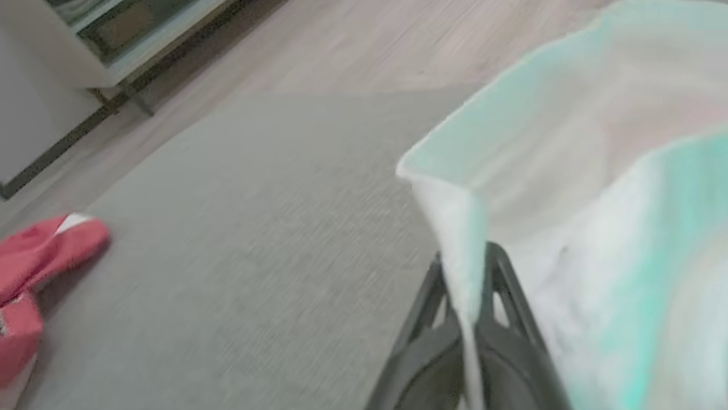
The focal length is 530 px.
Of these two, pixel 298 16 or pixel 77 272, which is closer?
pixel 77 272

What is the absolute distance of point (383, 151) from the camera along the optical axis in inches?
12.11

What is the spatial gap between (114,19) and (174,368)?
2019 millimetres

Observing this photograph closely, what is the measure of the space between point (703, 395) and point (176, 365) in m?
0.21

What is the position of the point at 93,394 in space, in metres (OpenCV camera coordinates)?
(-0.124, 0.089, 0.269)

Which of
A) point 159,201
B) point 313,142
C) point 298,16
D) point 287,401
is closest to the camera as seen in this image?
point 287,401

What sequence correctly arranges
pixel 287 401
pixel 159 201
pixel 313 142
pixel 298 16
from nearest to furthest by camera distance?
pixel 287 401 < pixel 313 142 < pixel 159 201 < pixel 298 16

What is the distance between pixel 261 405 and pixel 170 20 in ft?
6.69

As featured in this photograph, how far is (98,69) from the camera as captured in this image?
6.040 ft

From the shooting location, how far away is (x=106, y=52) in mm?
1995

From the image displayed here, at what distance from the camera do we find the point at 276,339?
226mm

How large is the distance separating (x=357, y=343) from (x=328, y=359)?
12mm

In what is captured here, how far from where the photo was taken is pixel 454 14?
1.36 meters

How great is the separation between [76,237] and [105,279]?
4.6 cm

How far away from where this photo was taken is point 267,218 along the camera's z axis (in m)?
0.31

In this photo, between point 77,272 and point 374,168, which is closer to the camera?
point 374,168

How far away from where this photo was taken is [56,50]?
1.89m

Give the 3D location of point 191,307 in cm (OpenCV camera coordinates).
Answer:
(-8.3, 5.0, 27.8)

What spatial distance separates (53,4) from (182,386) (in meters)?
2.04

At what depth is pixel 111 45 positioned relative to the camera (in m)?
2.00

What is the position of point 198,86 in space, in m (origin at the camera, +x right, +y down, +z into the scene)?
(-0.551, -0.401, 1.947)

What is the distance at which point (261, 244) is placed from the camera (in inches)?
11.35

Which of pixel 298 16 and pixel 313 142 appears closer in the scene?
pixel 313 142
